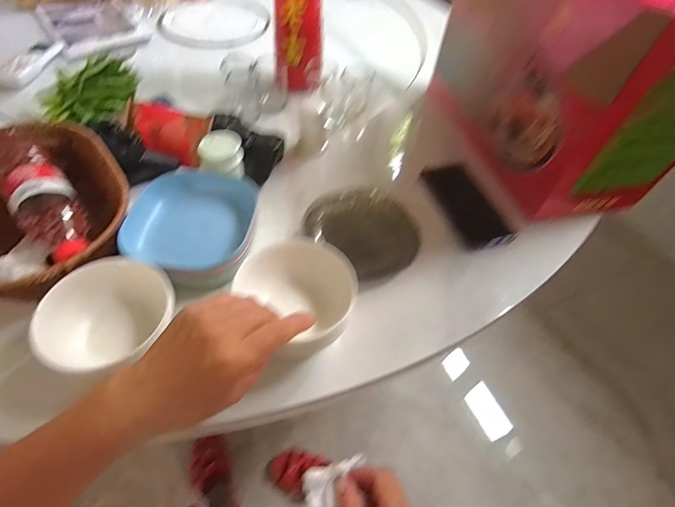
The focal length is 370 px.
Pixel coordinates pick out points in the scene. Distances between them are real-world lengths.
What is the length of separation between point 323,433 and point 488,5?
1060mm

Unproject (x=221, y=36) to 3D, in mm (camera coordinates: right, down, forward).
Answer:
(-264, -495, 846)

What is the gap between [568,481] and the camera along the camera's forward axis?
104.5 centimetres

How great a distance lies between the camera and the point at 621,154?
0.46m

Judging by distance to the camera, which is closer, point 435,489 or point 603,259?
point 435,489

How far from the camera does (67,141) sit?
0.51 m

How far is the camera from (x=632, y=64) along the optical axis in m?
0.36

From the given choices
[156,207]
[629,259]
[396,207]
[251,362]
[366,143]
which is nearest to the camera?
[251,362]

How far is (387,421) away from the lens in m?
1.10

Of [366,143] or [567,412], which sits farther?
[567,412]

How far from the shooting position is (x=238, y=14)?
90.6 centimetres

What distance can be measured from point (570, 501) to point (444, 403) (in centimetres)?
39.7

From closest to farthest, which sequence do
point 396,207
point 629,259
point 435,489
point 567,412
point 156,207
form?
point 156,207, point 396,207, point 435,489, point 567,412, point 629,259

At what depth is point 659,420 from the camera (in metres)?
1.09

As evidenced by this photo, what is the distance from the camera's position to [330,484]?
14.68 inches

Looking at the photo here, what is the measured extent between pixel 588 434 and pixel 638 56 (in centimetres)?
126.3

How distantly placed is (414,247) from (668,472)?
1166mm

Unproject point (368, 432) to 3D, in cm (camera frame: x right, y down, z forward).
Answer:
(9.2, 52.5, 109.1)

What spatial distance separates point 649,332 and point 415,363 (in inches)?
49.70

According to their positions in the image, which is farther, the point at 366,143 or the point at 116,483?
the point at 366,143

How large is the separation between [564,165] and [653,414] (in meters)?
1.09

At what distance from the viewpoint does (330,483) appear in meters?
0.37

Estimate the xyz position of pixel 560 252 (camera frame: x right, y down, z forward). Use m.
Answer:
(0.303, -0.001, 0.505)
